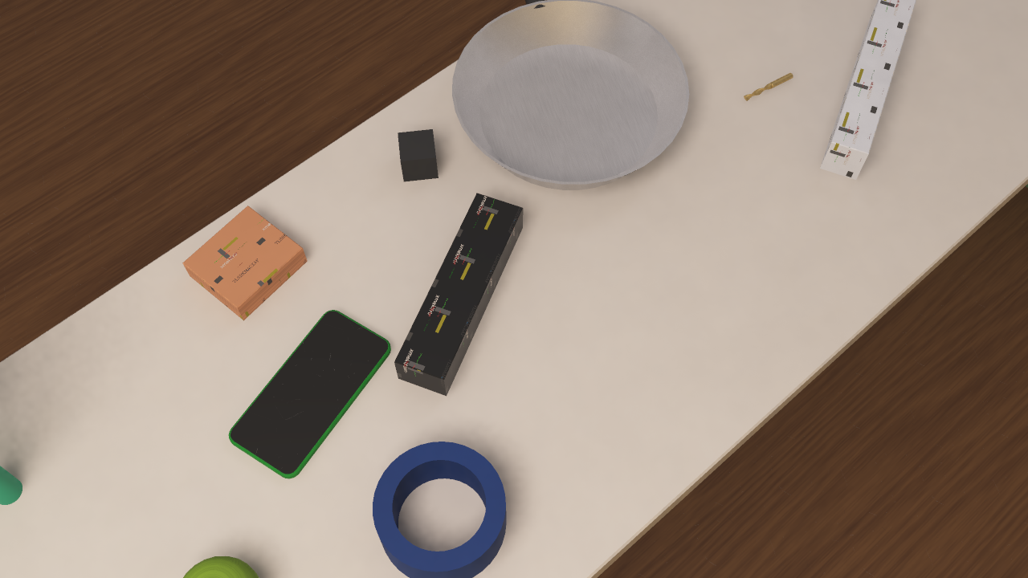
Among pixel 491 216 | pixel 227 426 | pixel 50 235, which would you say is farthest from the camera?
pixel 50 235

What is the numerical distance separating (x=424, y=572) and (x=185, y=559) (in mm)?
209

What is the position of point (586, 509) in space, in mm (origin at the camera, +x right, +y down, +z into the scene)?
(62, 188, 893)

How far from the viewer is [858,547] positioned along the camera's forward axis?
168.6 cm

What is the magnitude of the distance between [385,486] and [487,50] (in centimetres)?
48.9

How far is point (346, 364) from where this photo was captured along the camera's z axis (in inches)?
37.41

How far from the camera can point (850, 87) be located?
1.056 meters

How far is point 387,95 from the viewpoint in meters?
2.133

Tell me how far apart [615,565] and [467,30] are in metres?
1.159

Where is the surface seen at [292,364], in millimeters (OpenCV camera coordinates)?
(-201, 69, 950)

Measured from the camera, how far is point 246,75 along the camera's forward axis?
7.080 ft

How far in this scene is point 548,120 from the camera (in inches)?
42.85

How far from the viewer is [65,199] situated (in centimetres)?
201.1

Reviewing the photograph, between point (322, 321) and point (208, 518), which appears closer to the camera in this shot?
point (208, 518)

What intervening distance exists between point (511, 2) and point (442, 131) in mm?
1254

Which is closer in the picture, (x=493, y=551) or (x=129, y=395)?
(x=493, y=551)

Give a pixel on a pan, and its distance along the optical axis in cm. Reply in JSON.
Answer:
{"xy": [570, 92], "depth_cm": 110.6}

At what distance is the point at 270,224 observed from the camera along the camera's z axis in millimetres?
1001
